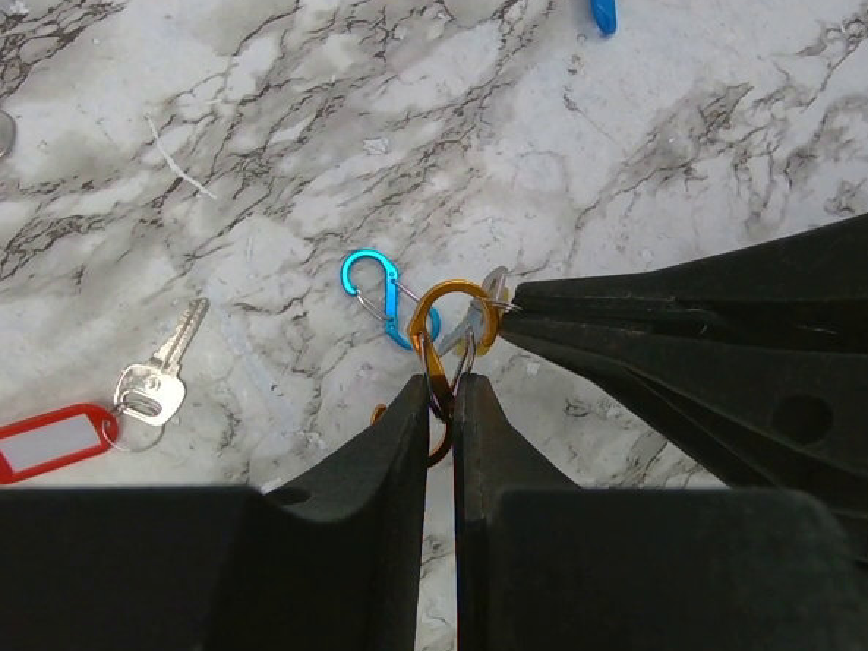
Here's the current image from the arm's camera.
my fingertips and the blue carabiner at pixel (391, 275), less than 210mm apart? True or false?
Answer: true
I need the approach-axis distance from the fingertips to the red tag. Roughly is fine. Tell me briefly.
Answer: 19mm forward.
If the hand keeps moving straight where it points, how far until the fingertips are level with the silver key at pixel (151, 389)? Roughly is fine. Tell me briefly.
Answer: 42mm.
